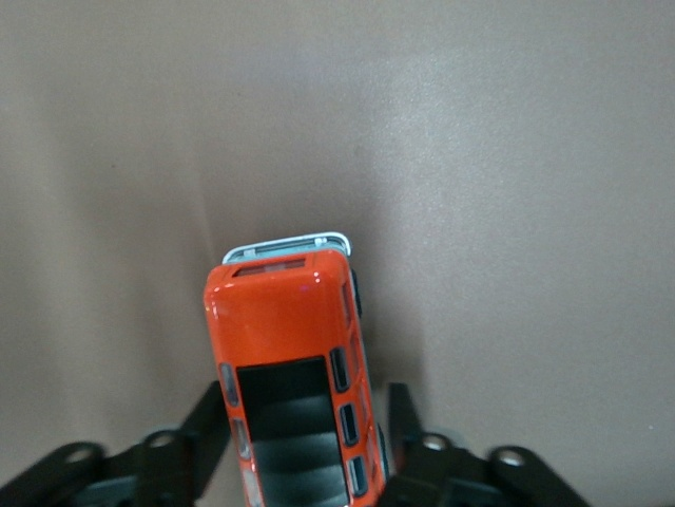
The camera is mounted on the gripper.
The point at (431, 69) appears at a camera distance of 151 mm.
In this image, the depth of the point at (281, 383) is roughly 124 mm.
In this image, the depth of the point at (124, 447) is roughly 175 mm.
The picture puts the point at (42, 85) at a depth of 154 mm.
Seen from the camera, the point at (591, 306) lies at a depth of 163 mm.
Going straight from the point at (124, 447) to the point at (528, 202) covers 196 mm.
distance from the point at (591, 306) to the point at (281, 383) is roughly 126 mm
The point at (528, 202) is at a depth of 157 mm.
